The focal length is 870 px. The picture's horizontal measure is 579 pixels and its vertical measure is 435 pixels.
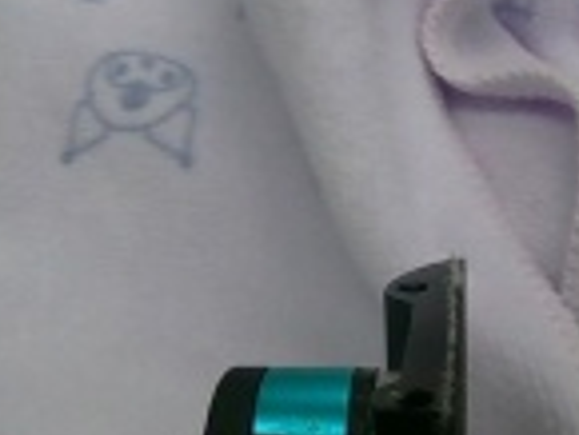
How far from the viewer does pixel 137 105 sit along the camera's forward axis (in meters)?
0.184

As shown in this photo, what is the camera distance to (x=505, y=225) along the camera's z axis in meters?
0.145

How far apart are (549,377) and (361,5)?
0.086 meters

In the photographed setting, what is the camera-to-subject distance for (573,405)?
0.108 metres

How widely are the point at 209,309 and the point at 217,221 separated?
1.9cm

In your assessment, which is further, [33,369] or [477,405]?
[33,369]

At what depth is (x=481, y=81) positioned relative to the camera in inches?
6.54

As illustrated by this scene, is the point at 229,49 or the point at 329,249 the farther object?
the point at 229,49

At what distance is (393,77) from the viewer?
16.5 cm

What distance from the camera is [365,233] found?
141 mm

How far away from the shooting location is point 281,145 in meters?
0.173

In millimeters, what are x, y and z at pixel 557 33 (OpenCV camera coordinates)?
(53, -37, 171)

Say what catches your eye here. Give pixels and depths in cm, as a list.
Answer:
- garment [17,185]: 18.5 cm

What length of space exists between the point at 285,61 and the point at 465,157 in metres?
0.037

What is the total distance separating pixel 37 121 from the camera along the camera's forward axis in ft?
0.621

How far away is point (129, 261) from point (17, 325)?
2.2 centimetres

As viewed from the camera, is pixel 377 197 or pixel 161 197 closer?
pixel 377 197

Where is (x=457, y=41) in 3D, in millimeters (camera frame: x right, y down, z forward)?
(33, -34, 171)
